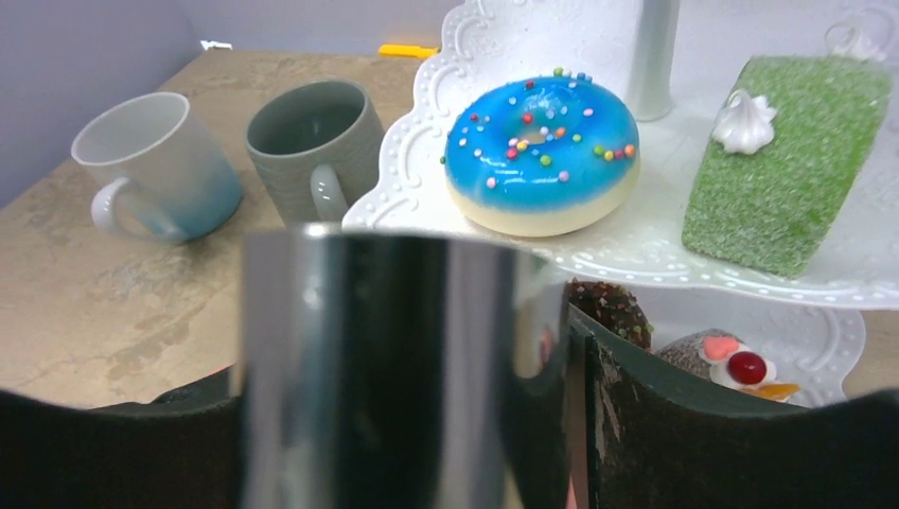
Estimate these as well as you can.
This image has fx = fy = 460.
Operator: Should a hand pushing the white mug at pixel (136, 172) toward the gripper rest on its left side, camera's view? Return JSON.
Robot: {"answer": "yes"}
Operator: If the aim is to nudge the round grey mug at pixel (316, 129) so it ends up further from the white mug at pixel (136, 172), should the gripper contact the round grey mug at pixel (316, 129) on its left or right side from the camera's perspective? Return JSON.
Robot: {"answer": "left"}
